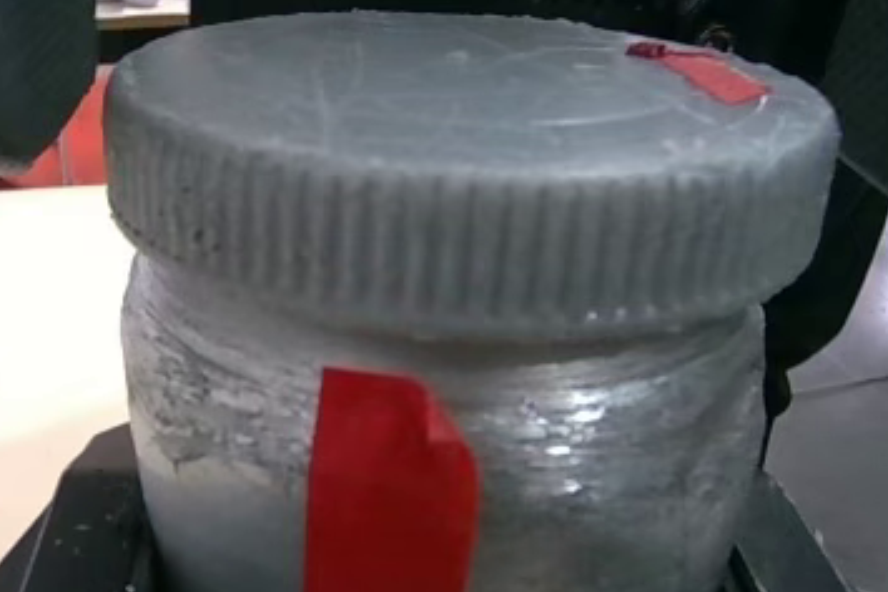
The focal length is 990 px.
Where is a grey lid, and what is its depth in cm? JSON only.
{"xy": [382, 181], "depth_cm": 5.3}
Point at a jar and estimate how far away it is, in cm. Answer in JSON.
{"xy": [299, 214], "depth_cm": 5.5}
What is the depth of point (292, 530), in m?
0.061
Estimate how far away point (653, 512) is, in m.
0.061
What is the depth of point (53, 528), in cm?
7.2
